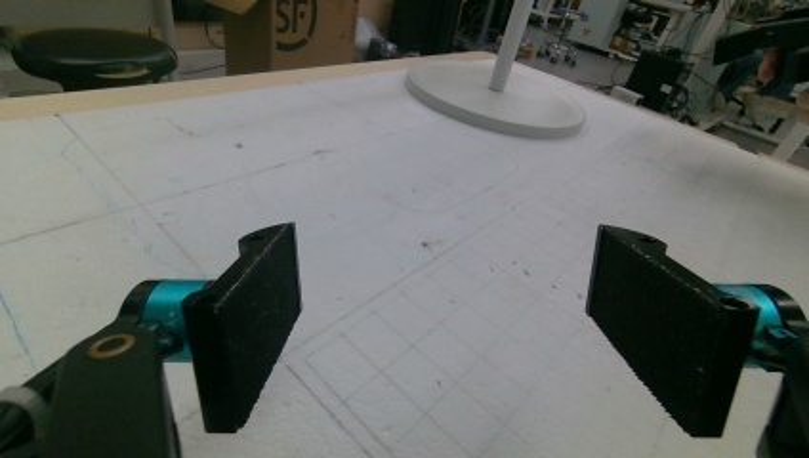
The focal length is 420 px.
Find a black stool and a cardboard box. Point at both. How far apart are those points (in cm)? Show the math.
Black stool: at (82, 58), depth ≈ 88.7 cm
Cardboard box: at (285, 33), depth ≈ 163.9 cm
Gap in the image plane ≈ 46.5 cm
Depth gap = 163.9 - 88.7 = 75.2 cm
Distance = √(gap in the image plane² + depth gap²) = √(46.5² + 75.2²) = 88.4 cm
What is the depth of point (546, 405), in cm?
16.6
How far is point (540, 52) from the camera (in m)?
3.87
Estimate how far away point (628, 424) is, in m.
0.17
